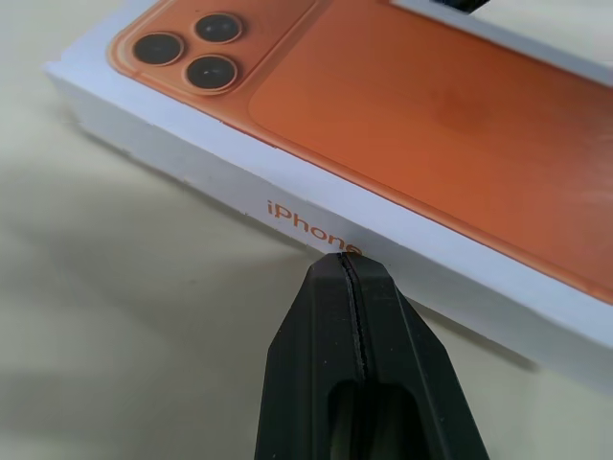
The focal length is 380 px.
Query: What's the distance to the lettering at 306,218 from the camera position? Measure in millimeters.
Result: 93 millimetres.
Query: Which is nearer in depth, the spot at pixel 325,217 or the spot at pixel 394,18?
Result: The spot at pixel 325,217.
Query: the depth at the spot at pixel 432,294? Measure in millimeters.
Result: 93 millimetres.
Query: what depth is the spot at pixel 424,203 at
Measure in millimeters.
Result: 89 millimetres.
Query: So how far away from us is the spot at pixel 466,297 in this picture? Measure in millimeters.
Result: 87 millimetres.
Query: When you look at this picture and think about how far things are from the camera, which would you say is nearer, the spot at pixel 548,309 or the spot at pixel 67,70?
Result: The spot at pixel 548,309.
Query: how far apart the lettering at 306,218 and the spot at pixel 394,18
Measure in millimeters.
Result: 71 millimetres.
